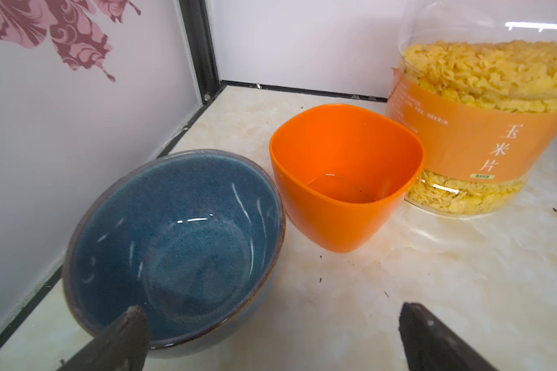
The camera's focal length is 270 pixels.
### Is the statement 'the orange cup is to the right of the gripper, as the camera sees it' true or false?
true

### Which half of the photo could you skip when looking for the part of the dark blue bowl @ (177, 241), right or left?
right

